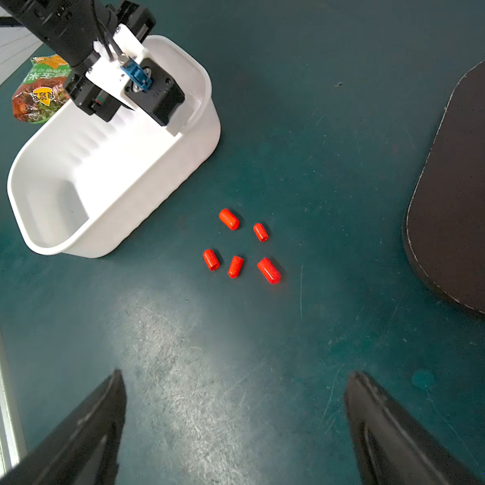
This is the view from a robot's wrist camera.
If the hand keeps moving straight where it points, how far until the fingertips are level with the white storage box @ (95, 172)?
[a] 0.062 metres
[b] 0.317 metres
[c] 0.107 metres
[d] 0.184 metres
b
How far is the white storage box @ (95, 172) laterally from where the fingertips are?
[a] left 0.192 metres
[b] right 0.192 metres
a
